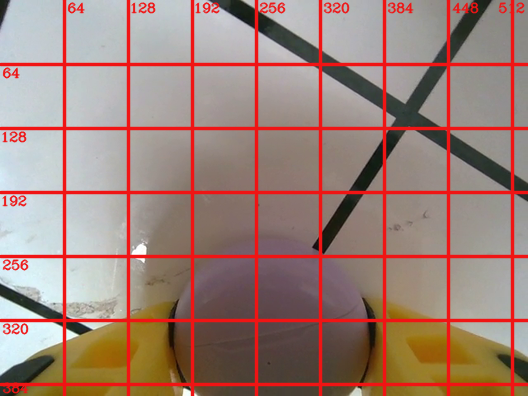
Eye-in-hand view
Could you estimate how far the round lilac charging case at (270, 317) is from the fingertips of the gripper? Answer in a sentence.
The straight-line distance between the gripper tips and the round lilac charging case at (270, 317) is 0.8 in.
